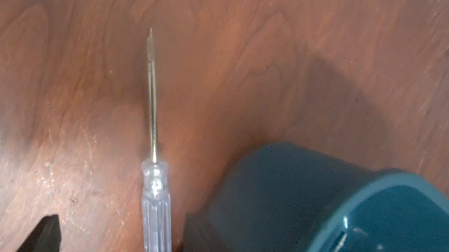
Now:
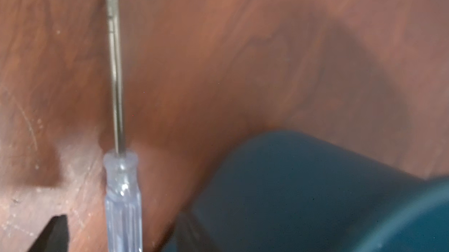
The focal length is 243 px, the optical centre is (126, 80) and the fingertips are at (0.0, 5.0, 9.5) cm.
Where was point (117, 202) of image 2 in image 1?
[153, 200]
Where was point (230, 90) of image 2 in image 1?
[236, 111]
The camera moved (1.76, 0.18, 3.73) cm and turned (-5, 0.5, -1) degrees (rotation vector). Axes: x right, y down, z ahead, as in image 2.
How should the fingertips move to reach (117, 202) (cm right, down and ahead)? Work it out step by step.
Same point in image 1: (153, 200)
Lens distortion: small
With the camera's turn undone = (153, 200) rotated by (5, -0.5, 1) degrees = (148, 175)
Shift in x = 148 − 117 = 31 px
Pixels from centre = 148 − 126 = 22 px
Depth = (focal length × move right − pixels from centre × move ahead) ÷ shift = (243 × 1.76 − 22 × 3.73) ÷ 31 = (427.68 − 82.06) ÷ 31 = 345.62 ÷ 31 = 11.1 cm
Right of the camera ≈ -0.4 cm
Down from the camera ≈ 5.3 cm
Offset = (right, down, depth) − fingertips = (-0.4, 5.3, 11.1) − (0.0, 5.0, 9.5) = (-0.4, 0.3, 1.6) cm
Is that point where the fingertips would close? maybe
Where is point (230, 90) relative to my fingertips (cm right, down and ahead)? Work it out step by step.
Same point in image 1: (236, 111)
Lens distortion: small
With the camera's turn undone = (236, 111) rotated by (5, -0.5, 1) degrees = (232, 91)
Shift in x = 232 − 230 = 2 px, too small to triangulate
Estimated depth ≈ 12.8 cm
Right of the camera = (x − centre x) × depth ÷ focal length = (230 − 126) × 12.8 ÷ 243 = 5.5 cm
Down from the camera = (y − centre y) × depth ÷ focal length = (90 − 80) × 12.8 ÷ 243 = 0.5 cm
Offset = (right, down, depth) − fingertips = (5.5, 0.5, 12.8) − (0.0, 5.0, 9.5) = (5.5, -4.5, 3.3) cm
Is that point where the fingertips would close? no
